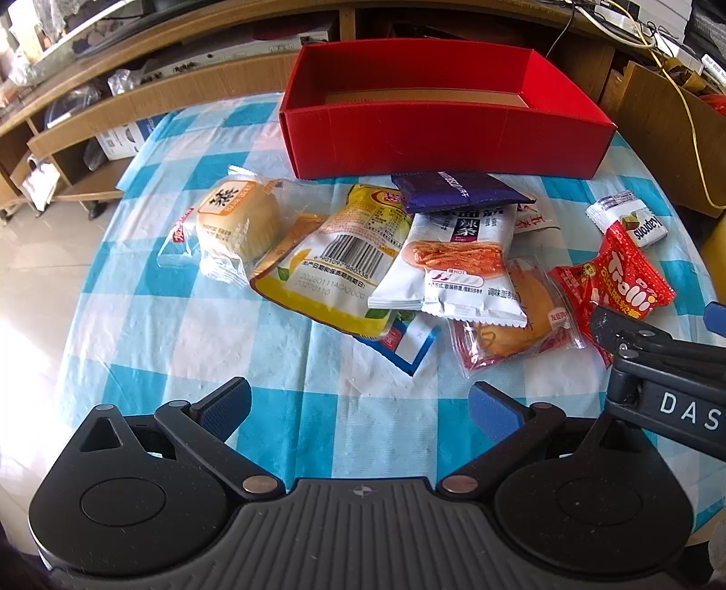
1. The blue-and-white checked table at (x=182, y=327) nearer to the lens than point (x=316, y=279)?
no
2. How far off is point (x=393, y=209) from whoever took this picture (metres)?
0.22 meters
3. Please report the distance between the lens and point (x=577, y=61). Use metres.
0.40 meters
4. In this picture, how far from the camera is the yellow pouch at (x=327, y=268) (metres)?
0.18 meters
5. i need the depth for the white spicy-strip packet at (x=458, y=259)
Use metres.
0.15 meters
6. how far away is point (x=470, y=312) from the camera in this shot
Use metres.
0.14 meters
7. Need to know the nearer one: point (x=424, y=82) or point (x=277, y=433).
point (x=277, y=433)
8. point (x=413, y=85) further than 0.2 meters from cam
yes
